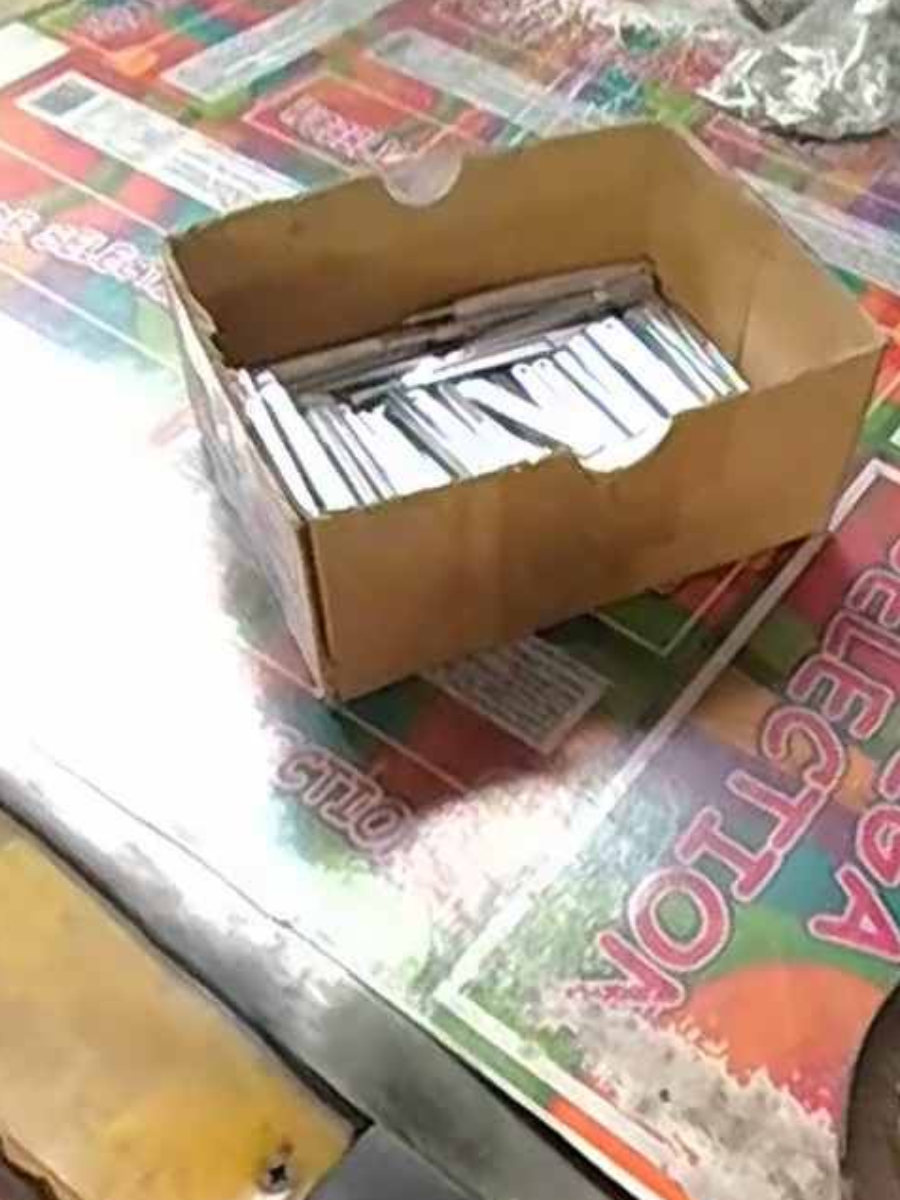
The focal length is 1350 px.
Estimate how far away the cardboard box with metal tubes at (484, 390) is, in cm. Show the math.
Endpoints: (216, 492), (835, 275)
Actual size ≈ 18.3 cm
Size in the image = √((835 − 216)² + (492 − 275)²) = 656 px
Depth = focal length × actual size ÷ size in the image = 1350 × 18.3 ÷ 656 = 37.7 cm
